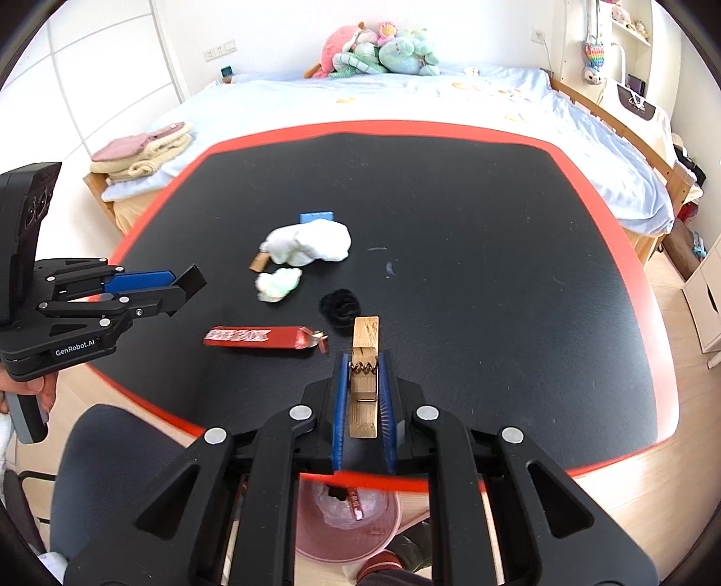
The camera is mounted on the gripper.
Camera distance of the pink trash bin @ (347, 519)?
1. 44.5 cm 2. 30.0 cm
1
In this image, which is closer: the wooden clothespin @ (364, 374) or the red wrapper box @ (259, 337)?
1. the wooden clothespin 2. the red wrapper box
1
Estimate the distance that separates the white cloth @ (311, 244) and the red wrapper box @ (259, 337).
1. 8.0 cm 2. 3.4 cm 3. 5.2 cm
1
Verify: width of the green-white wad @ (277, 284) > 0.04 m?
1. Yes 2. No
2
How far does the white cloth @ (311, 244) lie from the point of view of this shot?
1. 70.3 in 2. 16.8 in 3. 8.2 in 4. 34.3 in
3
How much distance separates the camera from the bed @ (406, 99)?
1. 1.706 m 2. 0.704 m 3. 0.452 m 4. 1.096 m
2
